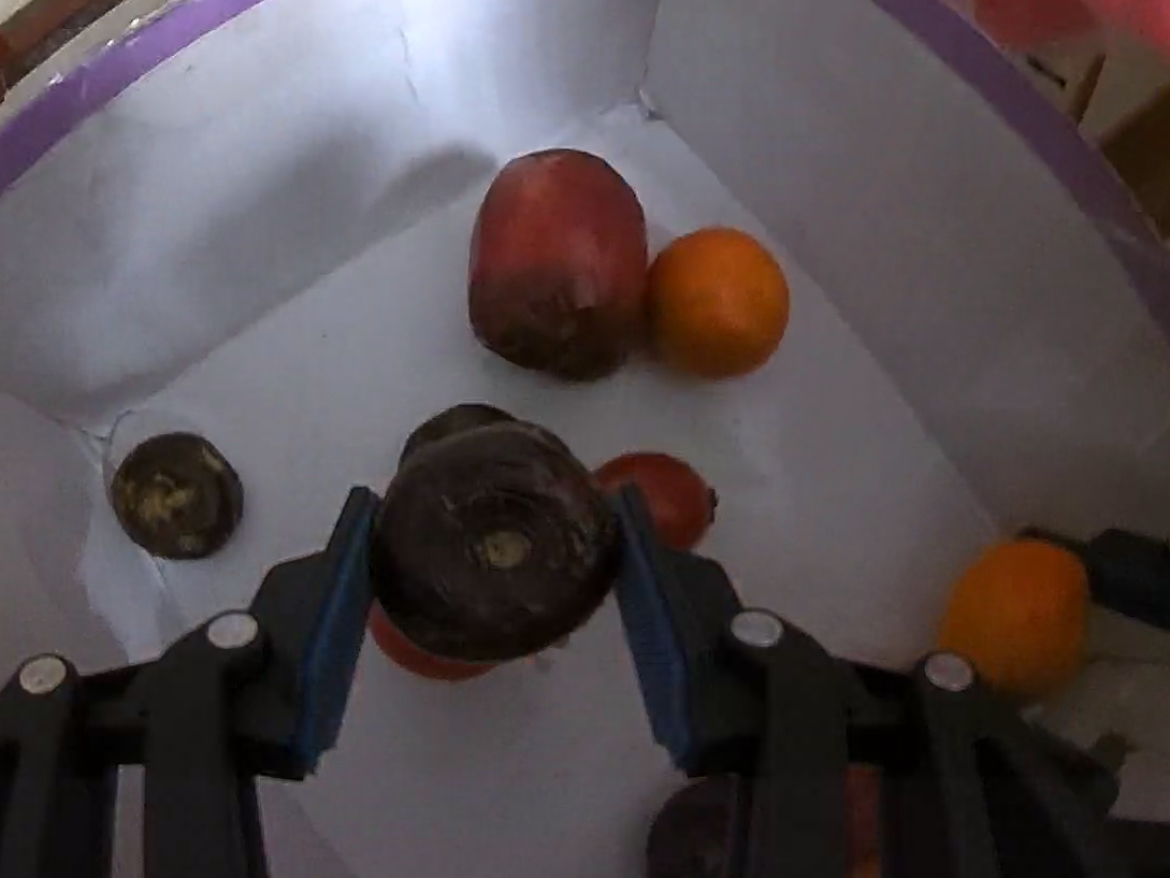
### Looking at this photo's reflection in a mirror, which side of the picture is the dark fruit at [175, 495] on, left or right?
right

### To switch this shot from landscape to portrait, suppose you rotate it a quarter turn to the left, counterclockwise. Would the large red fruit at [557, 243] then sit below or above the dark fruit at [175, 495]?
above

